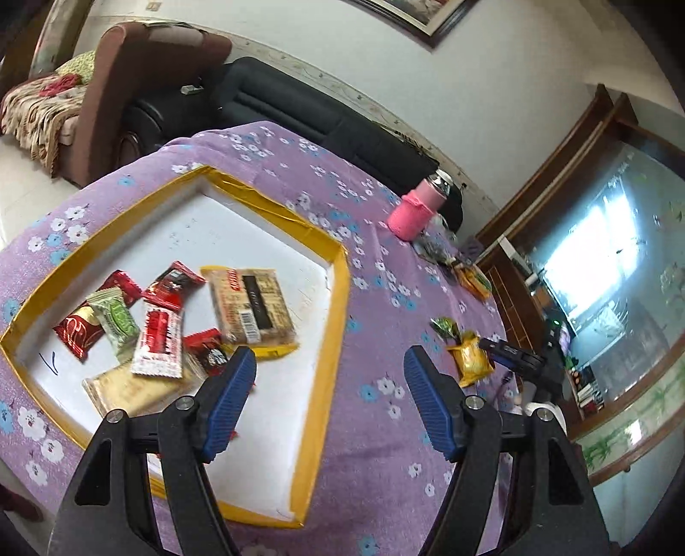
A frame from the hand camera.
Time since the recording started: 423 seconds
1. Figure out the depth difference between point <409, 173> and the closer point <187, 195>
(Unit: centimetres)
It's 122.7 centimeters farther away.
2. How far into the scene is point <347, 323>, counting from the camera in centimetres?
Close to 32.6 centimeters.
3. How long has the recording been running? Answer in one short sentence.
The recording has been running for 423 seconds.
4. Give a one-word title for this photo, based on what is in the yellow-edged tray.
Snacks
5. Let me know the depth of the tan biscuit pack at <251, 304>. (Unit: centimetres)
23.4 centimeters or so.
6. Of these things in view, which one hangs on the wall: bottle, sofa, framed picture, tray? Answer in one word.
Picture
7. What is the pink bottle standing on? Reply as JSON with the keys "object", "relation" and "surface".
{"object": "pink bottle", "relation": "on", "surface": "purple floral cloth"}
